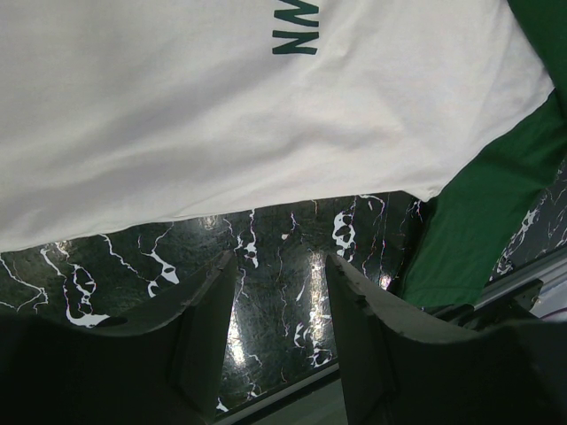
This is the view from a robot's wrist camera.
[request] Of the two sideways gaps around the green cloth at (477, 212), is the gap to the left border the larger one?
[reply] yes
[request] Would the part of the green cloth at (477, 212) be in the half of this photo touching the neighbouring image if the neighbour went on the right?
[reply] yes
